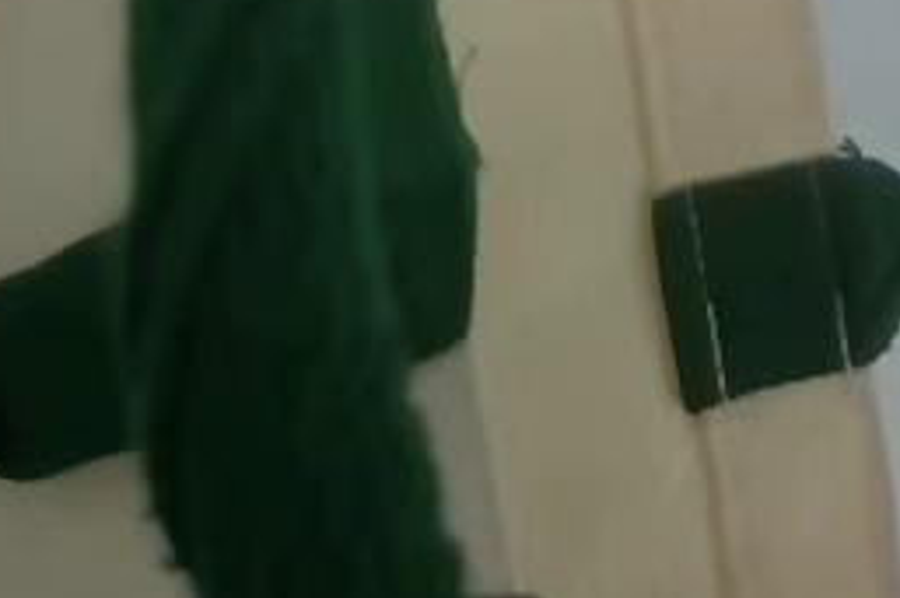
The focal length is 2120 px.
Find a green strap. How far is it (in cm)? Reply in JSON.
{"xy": [796, 260], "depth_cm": 46.2}
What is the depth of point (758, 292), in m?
0.46
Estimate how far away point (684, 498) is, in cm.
45.0
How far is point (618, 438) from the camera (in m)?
0.45
